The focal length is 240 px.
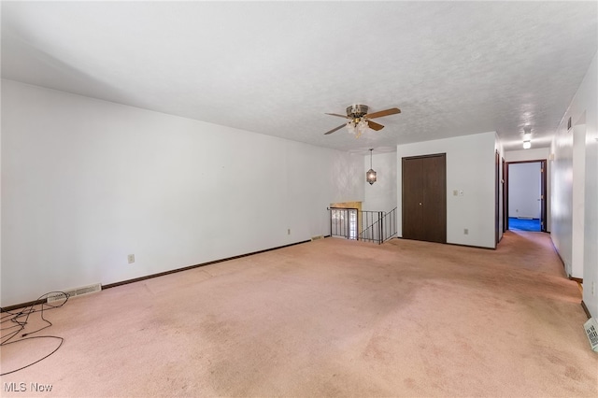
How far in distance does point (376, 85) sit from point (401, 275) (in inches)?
106

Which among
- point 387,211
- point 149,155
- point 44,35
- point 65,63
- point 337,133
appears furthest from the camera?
point 387,211

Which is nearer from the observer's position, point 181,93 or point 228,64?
point 228,64

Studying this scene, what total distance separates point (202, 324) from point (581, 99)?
490 cm

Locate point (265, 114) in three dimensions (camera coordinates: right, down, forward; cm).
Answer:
(-54, -137, 389)

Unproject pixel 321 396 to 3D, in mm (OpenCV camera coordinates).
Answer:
(141, 1217, 1482)

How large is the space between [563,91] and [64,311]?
6455 mm

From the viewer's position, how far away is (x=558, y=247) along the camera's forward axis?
4.71 m

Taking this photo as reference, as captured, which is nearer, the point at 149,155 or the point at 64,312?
the point at 64,312

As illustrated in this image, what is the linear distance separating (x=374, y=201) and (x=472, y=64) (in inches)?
244

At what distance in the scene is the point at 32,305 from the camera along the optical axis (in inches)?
110

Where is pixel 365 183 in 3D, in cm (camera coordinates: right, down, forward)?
(236, -54, 851)

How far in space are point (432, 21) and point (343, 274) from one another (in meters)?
3.17

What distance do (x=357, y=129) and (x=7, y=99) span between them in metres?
4.20

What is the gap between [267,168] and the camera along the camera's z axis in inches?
211

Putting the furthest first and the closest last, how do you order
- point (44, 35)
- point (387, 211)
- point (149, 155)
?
point (387, 211), point (149, 155), point (44, 35)

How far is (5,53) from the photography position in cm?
218

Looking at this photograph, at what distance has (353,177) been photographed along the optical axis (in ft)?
26.2

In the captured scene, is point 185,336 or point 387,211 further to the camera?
point 387,211

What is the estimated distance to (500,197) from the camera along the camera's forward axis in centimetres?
632

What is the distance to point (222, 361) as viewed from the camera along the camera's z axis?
1.83m

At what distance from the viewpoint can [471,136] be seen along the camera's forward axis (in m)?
5.39

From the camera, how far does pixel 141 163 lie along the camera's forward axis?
142 inches
